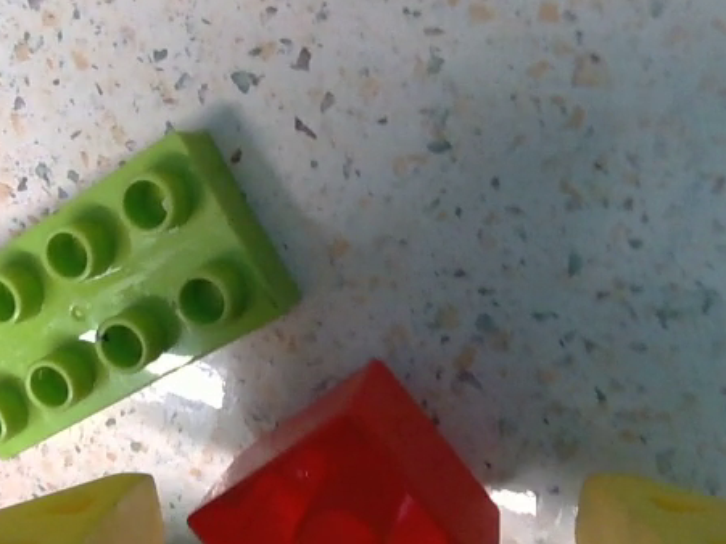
Q1. If y grows downward from the top of the photo, does the red lego @ (350, 520) have a smaller y than the small lime green lego @ (156, 267)?
A1. no

Q2. Reading the photo row by row from the top, which of the small lime green lego @ (156, 267) or the red lego @ (350, 520) would you reach first?
A2. the small lime green lego

Q3. A person stands opposite the camera, facing it. Is 'reach left from the red lego @ (350, 520)' the right advice for getting the small lime green lego @ (156, 267)?
A3. no

Q4. To grab the small lime green lego @ (156, 267) from the side while staying clear of the red lego @ (350, 520), approach from its right or left side, camera's view?
A4. left

